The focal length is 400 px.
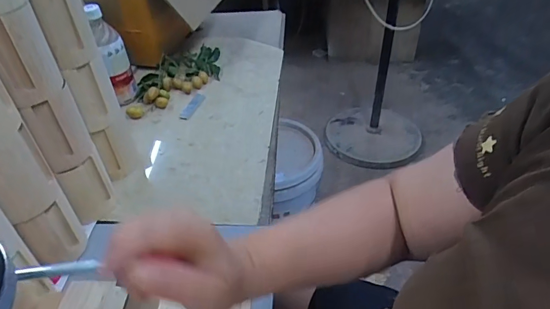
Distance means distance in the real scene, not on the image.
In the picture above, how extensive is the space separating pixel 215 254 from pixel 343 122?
66.34 inches

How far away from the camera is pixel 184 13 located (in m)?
1.214

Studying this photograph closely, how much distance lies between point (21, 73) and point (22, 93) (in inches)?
0.86

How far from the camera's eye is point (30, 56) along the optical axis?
0.419m

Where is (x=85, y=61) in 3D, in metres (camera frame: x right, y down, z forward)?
(-0.243, -0.120, 0.512)

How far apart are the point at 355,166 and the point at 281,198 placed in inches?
25.00

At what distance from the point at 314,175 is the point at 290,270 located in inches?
32.15

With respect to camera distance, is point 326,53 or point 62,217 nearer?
point 62,217

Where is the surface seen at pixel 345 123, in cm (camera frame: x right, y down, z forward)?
(32.8, -14.6, 187.2)

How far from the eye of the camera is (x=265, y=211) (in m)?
0.590

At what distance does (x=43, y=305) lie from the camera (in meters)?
0.439

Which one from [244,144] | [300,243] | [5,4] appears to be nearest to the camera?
[300,243]

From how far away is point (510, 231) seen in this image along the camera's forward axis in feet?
0.719

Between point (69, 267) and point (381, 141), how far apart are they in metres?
1.632

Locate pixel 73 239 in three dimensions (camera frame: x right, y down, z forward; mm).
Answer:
(-255, 107, 507)

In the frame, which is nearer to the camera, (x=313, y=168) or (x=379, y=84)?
(x=313, y=168)

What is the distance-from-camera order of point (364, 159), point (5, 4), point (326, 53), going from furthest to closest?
point (326, 53)
point (364, 159)
point (5, 4)

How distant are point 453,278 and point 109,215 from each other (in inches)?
19.04

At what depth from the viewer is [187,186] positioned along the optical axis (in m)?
0.612

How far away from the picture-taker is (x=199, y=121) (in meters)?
0.739

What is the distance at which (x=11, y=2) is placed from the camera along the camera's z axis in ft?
1.280

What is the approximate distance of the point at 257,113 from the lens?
754mm

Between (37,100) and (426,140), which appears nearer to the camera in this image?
(37,100)
